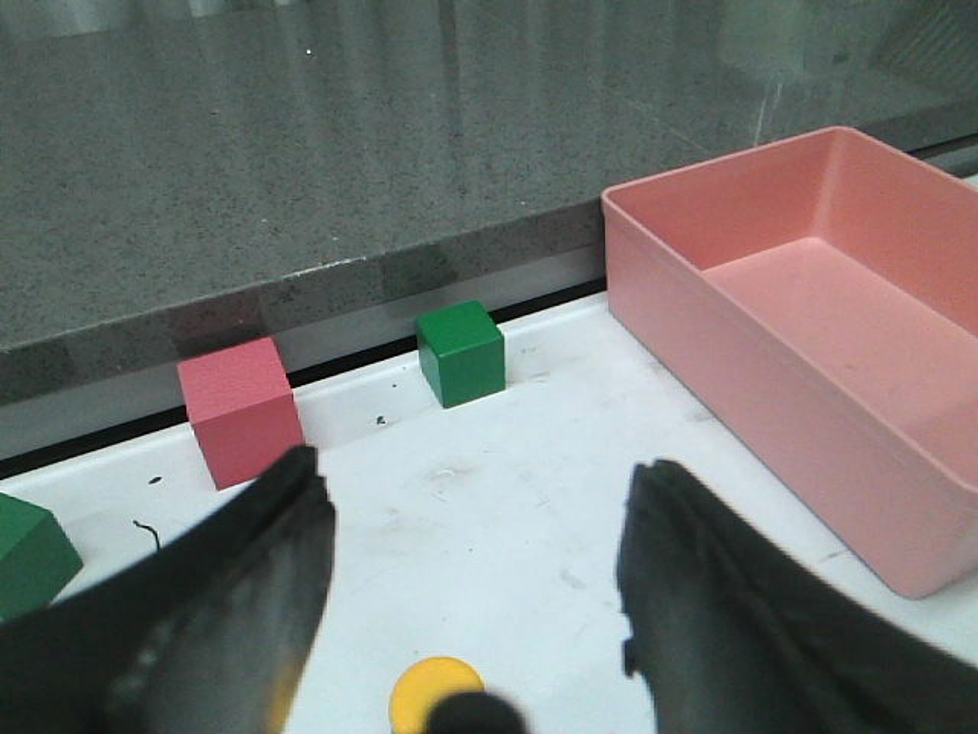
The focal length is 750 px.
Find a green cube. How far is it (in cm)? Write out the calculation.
Pixel: (460, 343)
Edges: (449, 308), (475, 398)
Size in the image = sqrt((475 - 449)**2 + (398 - 308)**2) = 94 px
True size ~ 6.5 cm
Depth = focal length * true size / size in the image = 750 * 6.5 / 94 = 51.9 cm
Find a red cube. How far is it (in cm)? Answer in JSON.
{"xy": [239, 401], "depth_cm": 44.8}
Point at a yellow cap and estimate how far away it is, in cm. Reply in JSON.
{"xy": [433, 679], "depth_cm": 29.8}
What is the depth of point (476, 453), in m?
0.489
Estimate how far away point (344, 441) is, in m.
0.501
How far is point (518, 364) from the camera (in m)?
0.553
